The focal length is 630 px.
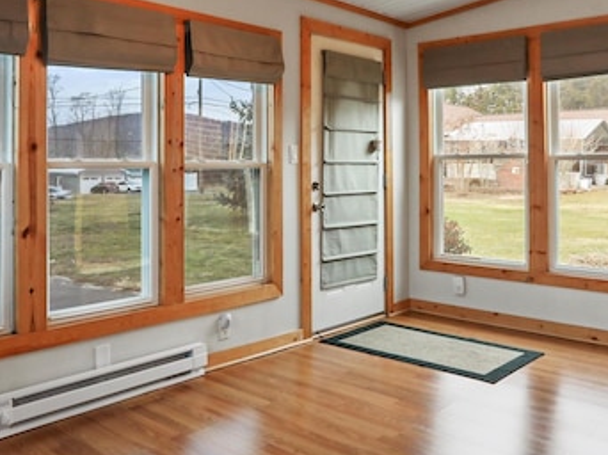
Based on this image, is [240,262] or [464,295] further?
[464,295]

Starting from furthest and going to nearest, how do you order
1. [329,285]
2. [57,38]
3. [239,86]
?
[329,285], [239,86], [57,38]

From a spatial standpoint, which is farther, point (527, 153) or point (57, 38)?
point (527, 153)

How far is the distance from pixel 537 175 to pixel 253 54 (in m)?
2.38

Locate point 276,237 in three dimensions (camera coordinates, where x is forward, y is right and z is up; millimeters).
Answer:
(4331, -196, -57)

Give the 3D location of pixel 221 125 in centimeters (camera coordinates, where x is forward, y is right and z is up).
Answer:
(401, -54, 66)

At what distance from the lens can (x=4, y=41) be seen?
2.76 meters

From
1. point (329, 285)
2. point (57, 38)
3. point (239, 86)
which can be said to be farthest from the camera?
point (329, 285)

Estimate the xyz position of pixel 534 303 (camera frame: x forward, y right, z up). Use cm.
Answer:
(502, 170, -54)

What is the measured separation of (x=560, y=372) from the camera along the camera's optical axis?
13.5 ft

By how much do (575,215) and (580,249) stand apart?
25 cm

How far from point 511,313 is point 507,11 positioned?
2329 mm

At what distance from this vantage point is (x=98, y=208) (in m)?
3.35

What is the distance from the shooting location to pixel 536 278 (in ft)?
16.4

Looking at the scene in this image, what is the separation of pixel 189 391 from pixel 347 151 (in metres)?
2.22

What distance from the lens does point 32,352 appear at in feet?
10.0

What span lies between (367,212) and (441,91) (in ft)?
4.17

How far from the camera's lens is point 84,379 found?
3215mm

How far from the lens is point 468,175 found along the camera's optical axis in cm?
533

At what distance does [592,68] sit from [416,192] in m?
1.67

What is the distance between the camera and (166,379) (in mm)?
3614

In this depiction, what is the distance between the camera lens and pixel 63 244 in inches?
127

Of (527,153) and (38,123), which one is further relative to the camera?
(527,153)
